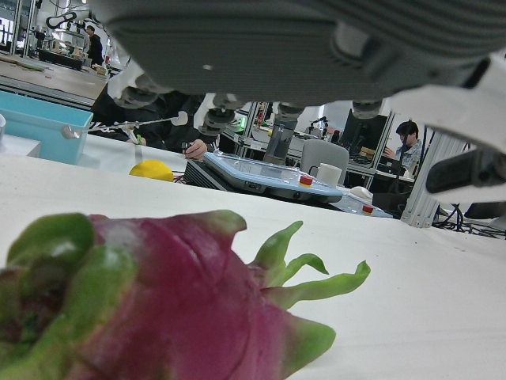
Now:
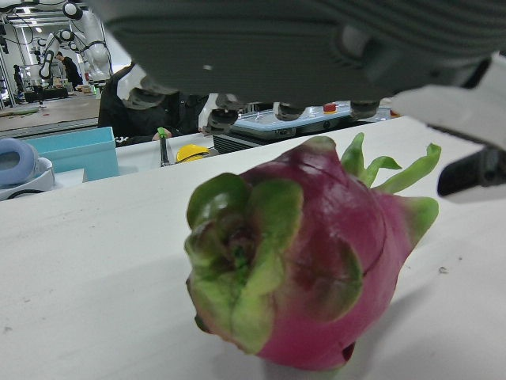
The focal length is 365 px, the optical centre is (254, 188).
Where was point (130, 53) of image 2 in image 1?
on the gripper
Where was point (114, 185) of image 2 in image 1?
[51, 171]
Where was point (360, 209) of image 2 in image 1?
[219, 320]
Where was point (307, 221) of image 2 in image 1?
[134, 315]
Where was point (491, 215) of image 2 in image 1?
[403, 358]
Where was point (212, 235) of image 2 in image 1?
[7, 287]
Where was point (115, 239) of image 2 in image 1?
[5, 229]
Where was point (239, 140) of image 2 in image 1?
[209, 176]
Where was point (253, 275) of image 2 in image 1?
[11, 366]
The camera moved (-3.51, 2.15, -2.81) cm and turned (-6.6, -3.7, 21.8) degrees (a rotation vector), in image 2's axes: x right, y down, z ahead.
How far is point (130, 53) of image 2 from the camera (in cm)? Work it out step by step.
Same point in image 1: it moves with the camera, so can't triangulate
Depth ≈ 8.5 cm
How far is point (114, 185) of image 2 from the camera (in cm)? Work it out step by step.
Same point in image 1: (51, 171)
Lens distortion: small
With the camera's turn undone = (51, 171) rotated by (6.6, 3.7, -21.8) degrees = (80, 201)
Parallax in x = 80 − 114 = -34 px
Pixels from centre = 80 − 254 = -174 px
Depth = (focal length × move right − pixels from centre × move ahead) ÷ parallax = (365 × (-3.51) − (-174) × (-2.81)) ÷ (-34) = (-1281.15 − 488.94) ÷ (-34) = -1770.09 ÷ (-34) = 52.1 cm
